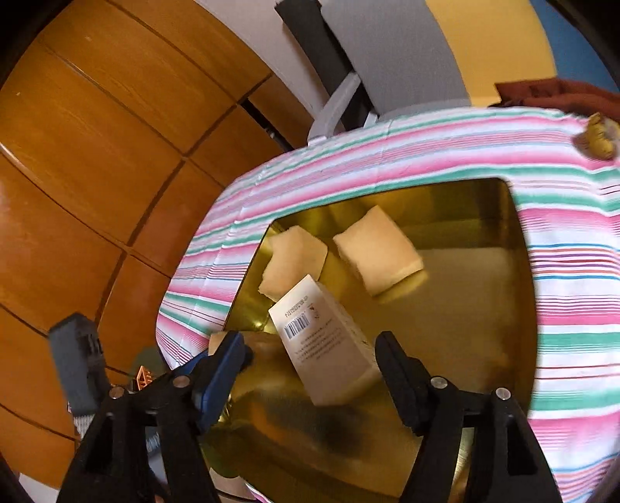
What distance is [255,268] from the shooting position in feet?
0.895

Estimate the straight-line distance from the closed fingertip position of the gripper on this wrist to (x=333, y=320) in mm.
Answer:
37

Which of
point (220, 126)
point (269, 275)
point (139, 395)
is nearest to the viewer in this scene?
point (139, 395)

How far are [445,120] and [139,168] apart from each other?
32.16 inches

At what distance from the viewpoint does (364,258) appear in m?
0.199

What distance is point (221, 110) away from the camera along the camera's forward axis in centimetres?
76.6

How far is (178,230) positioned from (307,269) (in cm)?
64.6

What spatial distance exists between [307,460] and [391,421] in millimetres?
87

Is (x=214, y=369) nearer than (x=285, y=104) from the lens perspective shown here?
Yes

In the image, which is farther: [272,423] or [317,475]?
[272,423]

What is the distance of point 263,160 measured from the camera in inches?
37.83

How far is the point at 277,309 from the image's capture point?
0.197 m

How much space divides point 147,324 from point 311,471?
0.697 m

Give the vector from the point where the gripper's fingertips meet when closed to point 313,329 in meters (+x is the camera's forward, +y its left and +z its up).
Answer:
(0.038, -0.003, -0.006)

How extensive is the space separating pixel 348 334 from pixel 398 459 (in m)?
0.111

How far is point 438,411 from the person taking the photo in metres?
0.056

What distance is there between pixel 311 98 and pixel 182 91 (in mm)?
726

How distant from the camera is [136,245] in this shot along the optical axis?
1.954 feet

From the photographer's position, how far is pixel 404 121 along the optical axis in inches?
12.13

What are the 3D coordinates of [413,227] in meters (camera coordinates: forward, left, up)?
(0.218, -0.104, 0.043)

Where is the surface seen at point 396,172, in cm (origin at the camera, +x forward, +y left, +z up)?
(27.0, -11.3, 12.6)

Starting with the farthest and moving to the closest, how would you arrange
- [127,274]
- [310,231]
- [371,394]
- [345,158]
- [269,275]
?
[127,274]
[345,158]
[310,231]
[269,275]
[371,394]

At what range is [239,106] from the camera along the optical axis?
826 mm

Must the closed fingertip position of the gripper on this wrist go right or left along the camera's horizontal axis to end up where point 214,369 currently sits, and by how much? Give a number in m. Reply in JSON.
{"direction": "left", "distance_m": 0.037}

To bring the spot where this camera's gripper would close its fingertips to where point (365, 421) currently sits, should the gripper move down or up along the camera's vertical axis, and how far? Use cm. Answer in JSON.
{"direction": "down", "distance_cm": 8.5}

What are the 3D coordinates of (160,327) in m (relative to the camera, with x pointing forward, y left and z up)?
(0.499, 0.366, -0.140)

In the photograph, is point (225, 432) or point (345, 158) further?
point (345, 158)
